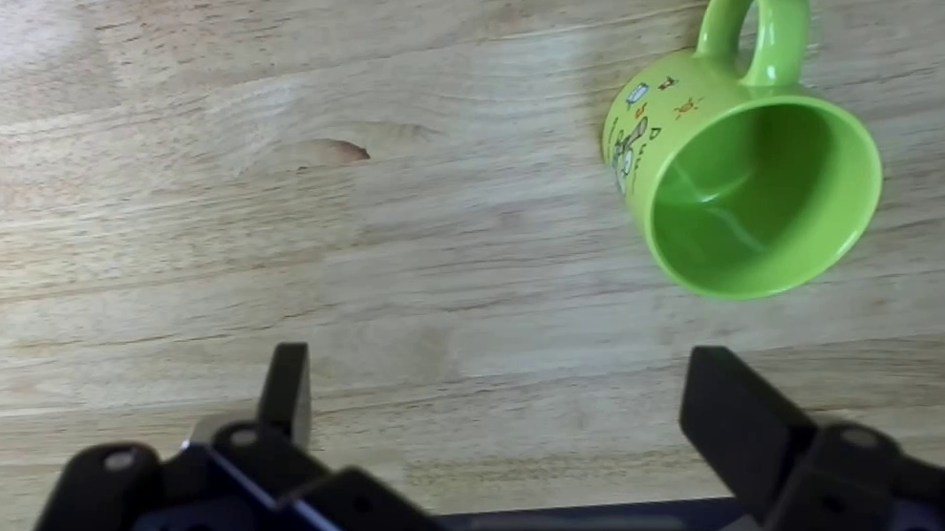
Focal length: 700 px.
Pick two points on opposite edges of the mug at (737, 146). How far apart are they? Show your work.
True size ~ 11.4 cm
Edges: (692, 49), (801, 284)
Size in pixels = sqrt((801 - 692)**2 + (284 - 49)**2) = 259 px
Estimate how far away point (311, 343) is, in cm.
44.4
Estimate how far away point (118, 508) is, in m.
0.097
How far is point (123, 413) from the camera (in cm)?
49.0
